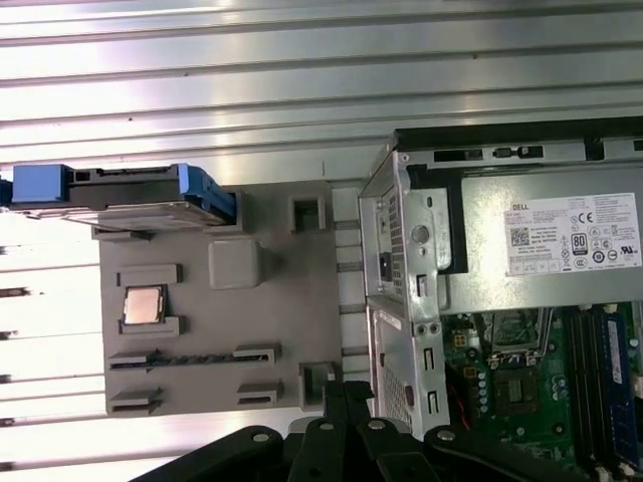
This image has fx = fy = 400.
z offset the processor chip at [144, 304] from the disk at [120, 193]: 13 cm
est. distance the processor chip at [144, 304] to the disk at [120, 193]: 16 cm
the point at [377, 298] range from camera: 34 cm
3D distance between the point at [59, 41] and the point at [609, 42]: 54 cm
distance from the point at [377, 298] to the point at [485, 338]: 11 cm
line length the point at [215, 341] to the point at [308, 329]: 9 cm
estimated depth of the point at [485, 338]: 36 cm
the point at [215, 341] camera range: 37 cm
